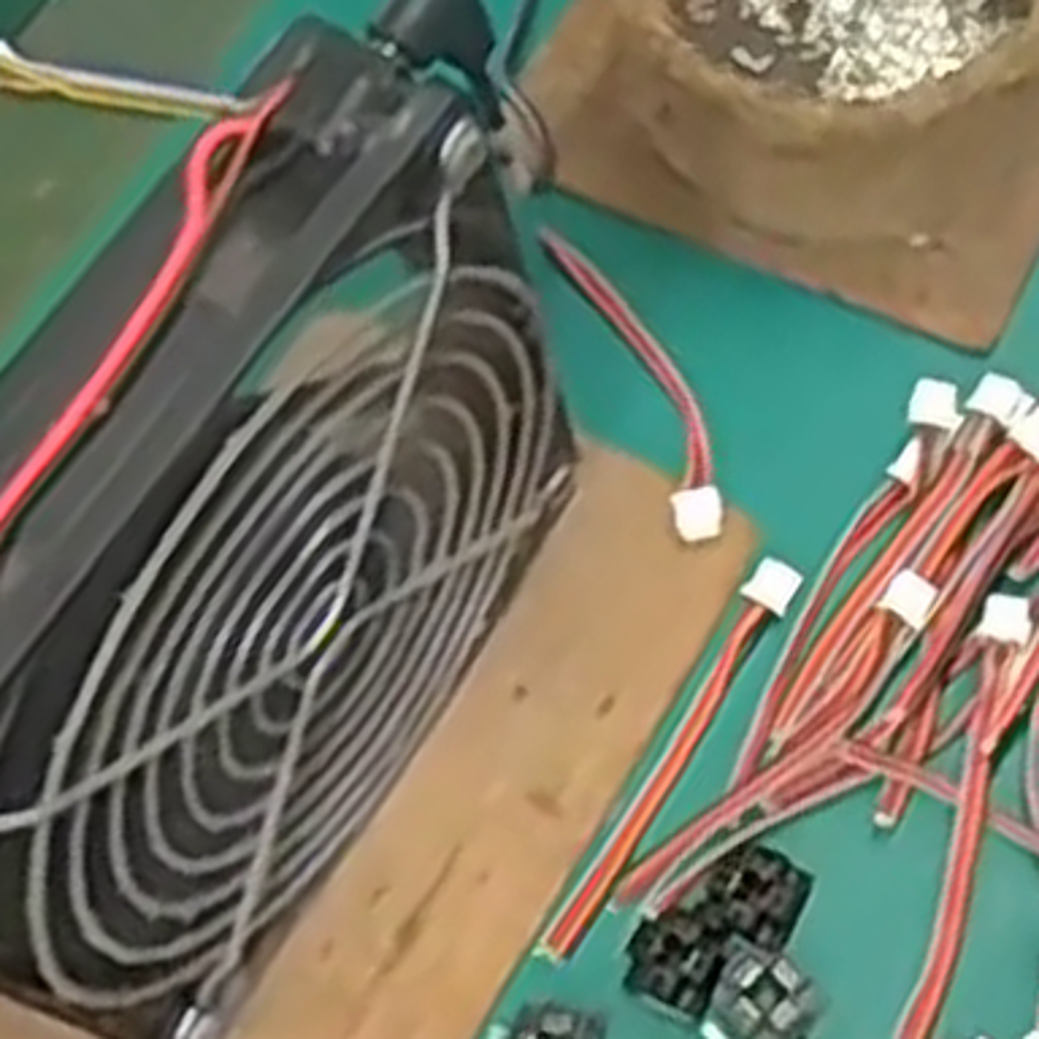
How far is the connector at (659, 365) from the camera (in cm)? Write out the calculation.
Opposite edges: (550, 231), (700, 544)
True size ~ 6.4 cm
Size in pixels = sqrt((700 - 550)**2 + (544 - 231)**2) = 347 px
Focal length ~ 1950 px
Depth = focal length * true size / size in pixels = 1950 * 6.4 / 347 = 36.0 cm
